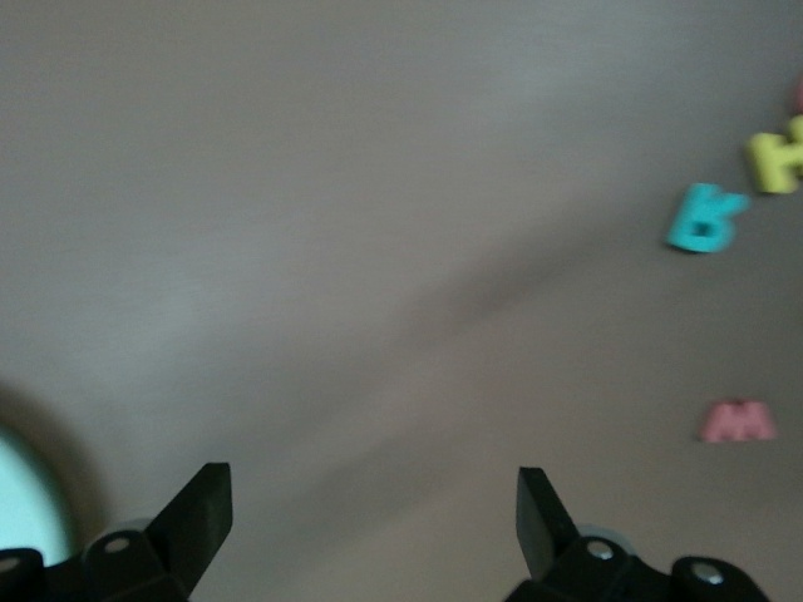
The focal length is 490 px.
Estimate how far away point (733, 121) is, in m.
0.26
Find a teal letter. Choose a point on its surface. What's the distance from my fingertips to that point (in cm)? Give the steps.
Where the fingertips would meet: at (374, 490), depth ≈ 16.4 cm
Teal letter: at (704, 228), depth ≈ 26.4 cm
Forward = object depth − fingertip depth = 26.4 − 16.4 = 10.0 cm
Right of the fingertips ≈ 17.4 cm
Down from the fingertips ≈ -10.5 cm
Total distance = √(forward² + right² + down²) = √(10.0² + 17.4² + (-10.5)²) = 22.6 cm
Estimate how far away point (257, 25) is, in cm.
25.7
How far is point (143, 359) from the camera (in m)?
0.30
